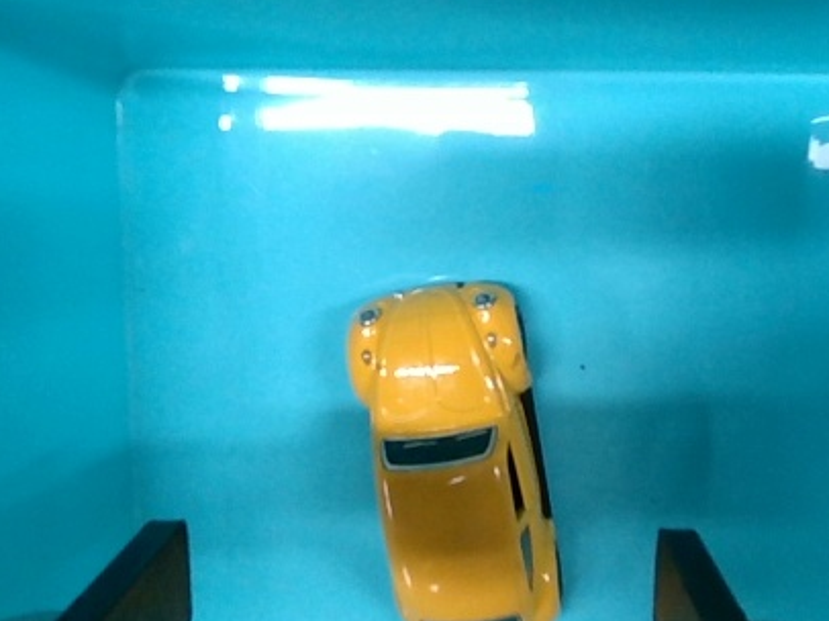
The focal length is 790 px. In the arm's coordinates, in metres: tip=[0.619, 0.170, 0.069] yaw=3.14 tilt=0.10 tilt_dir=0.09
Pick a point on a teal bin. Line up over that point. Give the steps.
Teal bin: at (21, 270)
Going straight down, the gripper lands at: (448, 503)
Offset right in the image ≈ -0.104 m
Offset up in the image ≈ 0.062 m
Image right, in the arm's axes = (cos(yaw), sin(yaw)) = (cos(3.14), sin(3.14)) = (-1.000, 0.002)
Image up, in the arm's axes = (-sin(yaw), cos(yaw)) = (-0.002, -1.000)
Move = offset right · image right + offset up · image up = -0.104 · (-1.000, 0.002) + 0.062 · (-0.002, -1.000) = (0.104, -0.062) m
New position = tip + move = (0.619, 0.170) + (0.104, -0.062) = (0.723, 0.108) m
Distance to move = √(0.104² + (-0.062)²) = 0.121 m
Lined up already (within 0.02 m)? 0.121 ≥ 0.02, so no
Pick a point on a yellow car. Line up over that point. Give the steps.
Yellow car: at (437, 352)
Going straight down, the gripper lands at: (448, 503)
Offset right in the image ≈ -0.003 m
Offset up in the image ≈ 0.037 m
Image right, in the arm's axes = (cos(yaw), sin(yaw)) = (cos(3.14), sin(3.14)) = (-1.000, 0.002)
Image up, in the arm's axes = (-sin(yaw), cos(yaw)) = (-0.002, -1.000)
Move = offset right · image right + offset up · image up = -0.003 · (-1.000, 0.002) + 0.037 · (-0.002, -1.000) = (0.003, -0.037) m
New position = tip + move = (0.619, 0.170) + (0.003, -0.037) = (0.622, 0.133) m
Distance to move = √(0.003² + (-0.037)²) = 0.037 m
Lined up already (within 0.02 m)? 0.037 ≥ 0.02, so no
